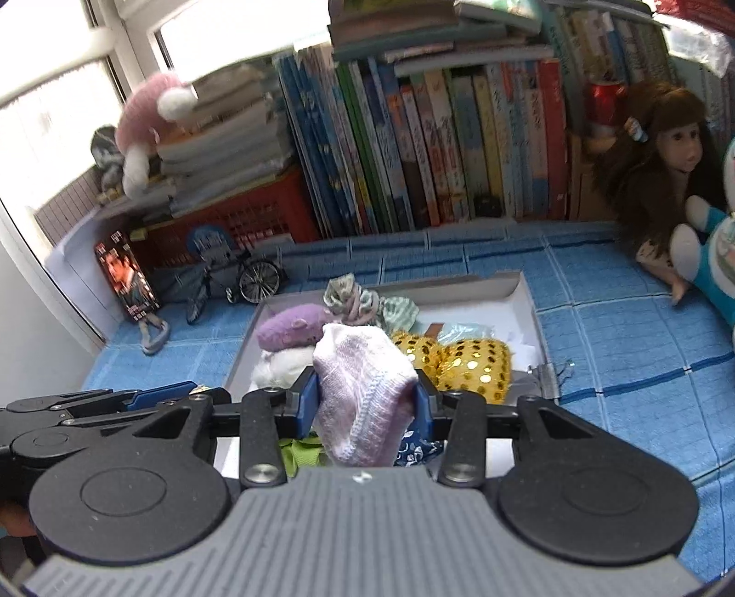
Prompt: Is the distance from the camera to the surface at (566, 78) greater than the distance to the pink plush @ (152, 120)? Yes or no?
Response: No

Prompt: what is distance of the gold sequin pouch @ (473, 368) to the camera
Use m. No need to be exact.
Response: 0.23m

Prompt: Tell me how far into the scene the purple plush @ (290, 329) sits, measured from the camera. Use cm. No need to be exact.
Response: 30cm

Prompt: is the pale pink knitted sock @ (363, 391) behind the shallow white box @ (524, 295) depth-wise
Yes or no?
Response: No

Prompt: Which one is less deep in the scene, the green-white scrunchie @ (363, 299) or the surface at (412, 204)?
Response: The green-white scrunchie @ (363, 299)

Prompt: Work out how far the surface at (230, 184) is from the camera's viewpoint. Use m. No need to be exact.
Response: 0.42m

